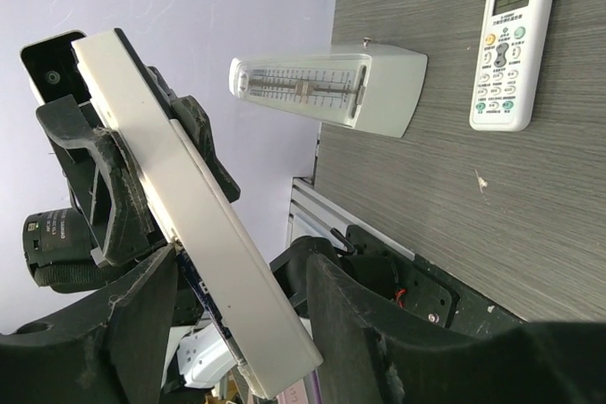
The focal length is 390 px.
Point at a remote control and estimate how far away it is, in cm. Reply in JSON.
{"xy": [515, 21], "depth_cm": 29.5}
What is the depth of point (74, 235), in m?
0.270
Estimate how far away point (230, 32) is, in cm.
61.4
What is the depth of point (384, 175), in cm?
48.9
